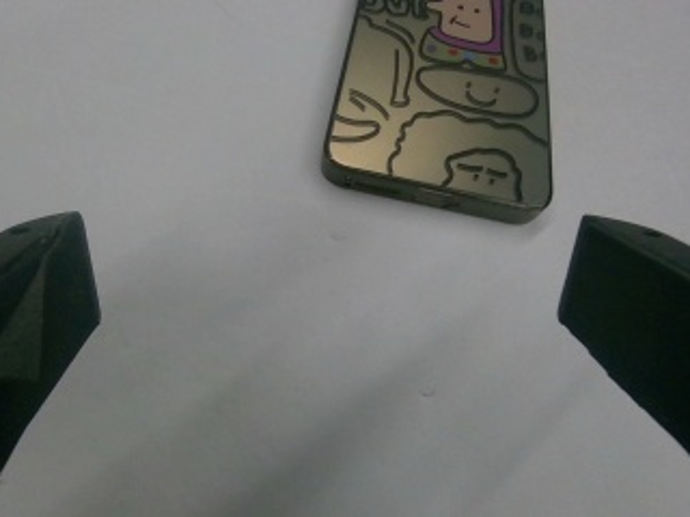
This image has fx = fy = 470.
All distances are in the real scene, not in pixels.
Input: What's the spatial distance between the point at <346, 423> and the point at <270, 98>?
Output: 12.2 cm.
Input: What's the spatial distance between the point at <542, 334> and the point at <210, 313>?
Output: 10.3 cm.
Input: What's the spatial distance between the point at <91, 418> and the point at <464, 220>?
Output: 13.1 cm.
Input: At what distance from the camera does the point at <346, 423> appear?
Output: 12.9 cm.
